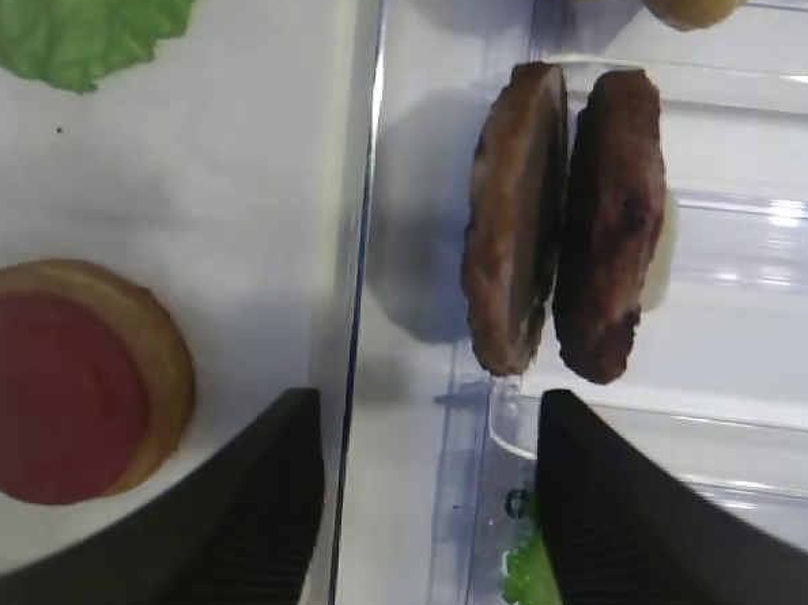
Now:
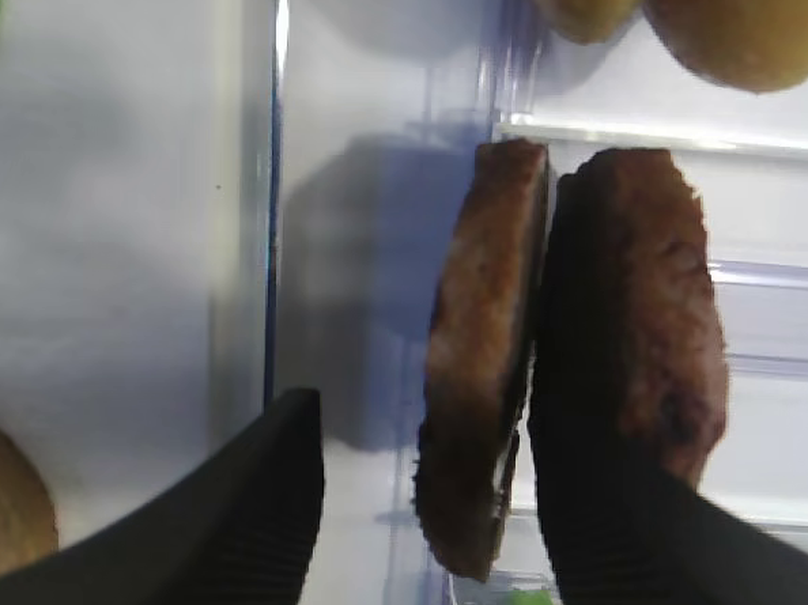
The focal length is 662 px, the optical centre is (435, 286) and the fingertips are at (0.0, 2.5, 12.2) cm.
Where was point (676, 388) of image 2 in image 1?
[630, 195]
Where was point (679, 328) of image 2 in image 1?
[634, 155]
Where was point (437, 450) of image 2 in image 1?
[477, 237]
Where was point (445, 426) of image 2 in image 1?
[483, 219]
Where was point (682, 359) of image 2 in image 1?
[634, 175]
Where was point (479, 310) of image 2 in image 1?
[504, 143]
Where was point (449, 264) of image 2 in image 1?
[488, 120]
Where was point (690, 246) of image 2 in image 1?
[645, 113]
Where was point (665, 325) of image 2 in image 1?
[625, 154]
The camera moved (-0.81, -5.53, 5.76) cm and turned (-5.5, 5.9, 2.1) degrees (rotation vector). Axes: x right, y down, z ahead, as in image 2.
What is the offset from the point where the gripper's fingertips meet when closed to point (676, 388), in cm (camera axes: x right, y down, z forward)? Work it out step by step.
In image 1: (630, 195)
Lens distortion: small
Without the rotation = (630, 195) rotated by (5.5, -5.9, -2.1) degrees = (556, 126)
Parallax in y = 126 - 388 = -262 px
Pixels from centre = 126 - 286 = -160 px
Depth = (focal length * move down - pixels from centre * move ahead) / parallax = (662 * (-5.53) - (-160) * 5.76) / (-262) = (-3660.86 - (-921.6)) / (-262) = -2739.26 / (-262) = 10.5 cm
Right of the camera = (x - centre x) * depth / focal length = (676 - 435) * 10.5 / 662 = 3.8 cm
Down from the camera = (y - centre y) * depth / focal length = (388 - 286) * 10.5 / 662 = 1.6 cm
From the fingertips = (right, down, depth) - fingertips = (3.8, 1.6, 10.5) - (0.0, 2.5, 12.2) = (3.8, -0.9, -1.7) cm
Between the fingers? maybe
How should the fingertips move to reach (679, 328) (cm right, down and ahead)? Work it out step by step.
In image 1: (634, 155)
Lens distortion: small
Without the rotation = (634, 155) rotated by (5.5, -5.9, -2.1) degrees = (559, 86)
Parallax in y = 86 - 328 = -242 px
Pixels from centre = 86 - 286 = -200 px
Depth = (focal length * move down - pixels from centre * move ahead) / parallax = (662 * (-5.53) - (-200) * 5.76) / (-242) = (-3660.86 - (-1152)) / (-242) = -2508.86 / (-242) = 10.4 cm
Right of the camera = (x - centre x) * depth / focal length = (679 - 435) * 10.4 / 662 = 3.8 cm
Down from the camera = (y - centre y) * depth / focal length = (328 - 286) * 10.4 / 662 = 0.7 cm
From the fingertips = (right, down, depth) - fingertips = (3.8, 0.7, 10.4) - (0.0, 2.5, 12.2) = (3.8, -1.8, -1.8) cm
Between the fingers? no
